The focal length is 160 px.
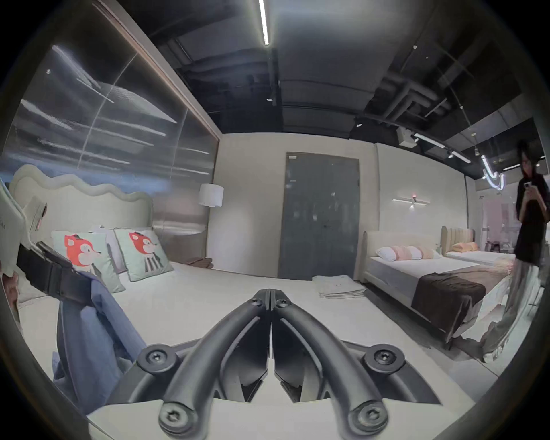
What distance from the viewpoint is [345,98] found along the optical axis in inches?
69.78

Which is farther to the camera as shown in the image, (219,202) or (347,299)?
(219,202)

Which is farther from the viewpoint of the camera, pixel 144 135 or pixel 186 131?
pixel 186 131

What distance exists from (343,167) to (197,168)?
2602 millimetres

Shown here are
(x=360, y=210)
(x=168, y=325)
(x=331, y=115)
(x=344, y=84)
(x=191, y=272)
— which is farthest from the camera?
(x=360, y=210)

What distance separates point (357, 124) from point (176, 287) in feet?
9.520

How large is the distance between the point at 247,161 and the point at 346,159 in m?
1.912

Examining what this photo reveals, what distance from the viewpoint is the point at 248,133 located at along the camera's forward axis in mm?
2993

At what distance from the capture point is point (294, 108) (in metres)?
2.199

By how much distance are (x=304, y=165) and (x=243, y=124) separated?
5.231 feet

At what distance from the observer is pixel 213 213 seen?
293.8cm

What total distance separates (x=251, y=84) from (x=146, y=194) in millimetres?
2927

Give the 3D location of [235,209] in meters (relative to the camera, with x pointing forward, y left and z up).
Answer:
(2.918, 0.727, 0.209)

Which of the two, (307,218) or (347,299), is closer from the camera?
(347,299)

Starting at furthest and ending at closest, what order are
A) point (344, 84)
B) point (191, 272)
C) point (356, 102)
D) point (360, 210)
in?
point (360, 210) > point (356, 102) > point (344, 84) > point (191, 272)

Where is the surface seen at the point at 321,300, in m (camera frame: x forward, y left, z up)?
(0.874, -0.277, -0.472)

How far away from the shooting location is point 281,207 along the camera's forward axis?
287.1 centimetres

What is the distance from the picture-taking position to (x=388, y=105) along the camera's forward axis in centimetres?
221.8

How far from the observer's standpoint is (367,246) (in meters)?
2.536

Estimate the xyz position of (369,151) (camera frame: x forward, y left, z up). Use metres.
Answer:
(2.783, -1.939, 1.426)

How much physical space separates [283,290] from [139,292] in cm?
88.8

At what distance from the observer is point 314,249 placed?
9.191ft

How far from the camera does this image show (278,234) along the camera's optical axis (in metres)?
2.853
